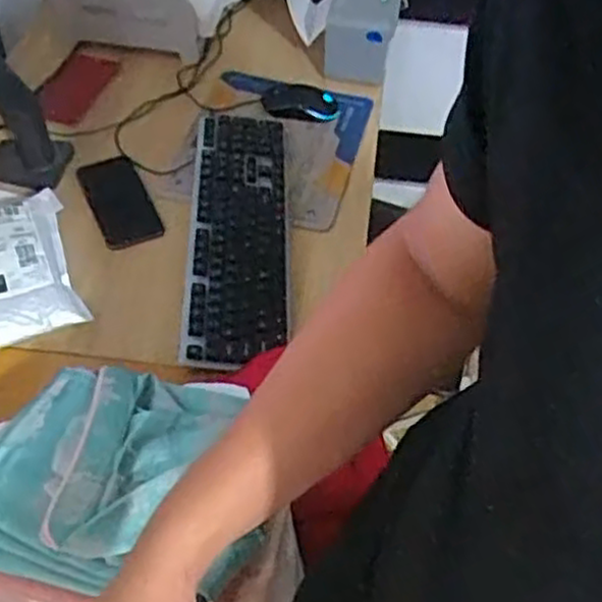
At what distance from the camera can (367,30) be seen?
3.924ft

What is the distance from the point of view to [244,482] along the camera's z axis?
0.474 metres

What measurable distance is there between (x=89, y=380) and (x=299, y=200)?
42.6 cm

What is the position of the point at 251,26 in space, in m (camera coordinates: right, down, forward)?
(-0.080, -0.441, 1.275)

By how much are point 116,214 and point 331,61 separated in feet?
1.407

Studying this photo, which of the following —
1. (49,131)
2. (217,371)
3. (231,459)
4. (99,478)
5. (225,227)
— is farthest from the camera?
(49,131)

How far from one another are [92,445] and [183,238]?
40.9cm

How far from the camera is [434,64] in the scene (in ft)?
4.480

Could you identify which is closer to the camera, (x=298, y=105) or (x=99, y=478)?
(x=99, y=478)

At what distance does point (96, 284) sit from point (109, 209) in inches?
4.37

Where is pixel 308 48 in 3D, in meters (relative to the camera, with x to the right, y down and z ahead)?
(0.011, -0.405, 1.269)

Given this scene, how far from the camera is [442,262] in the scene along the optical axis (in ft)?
1.530

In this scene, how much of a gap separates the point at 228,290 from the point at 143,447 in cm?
28.3

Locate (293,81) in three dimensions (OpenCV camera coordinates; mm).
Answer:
(-11, -340, 1230)

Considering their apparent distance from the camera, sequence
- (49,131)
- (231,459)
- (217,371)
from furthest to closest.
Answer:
(49,131), (217,371), (231,459)

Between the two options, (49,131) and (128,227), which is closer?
(128,227)

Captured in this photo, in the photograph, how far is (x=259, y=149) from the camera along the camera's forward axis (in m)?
1.109

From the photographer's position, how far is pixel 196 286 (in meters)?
0.909

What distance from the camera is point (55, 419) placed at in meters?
0.715

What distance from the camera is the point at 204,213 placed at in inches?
38.95

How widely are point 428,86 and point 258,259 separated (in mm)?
597

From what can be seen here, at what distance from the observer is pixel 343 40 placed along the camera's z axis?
47.14 inches

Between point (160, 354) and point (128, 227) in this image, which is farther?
point (128, 227)
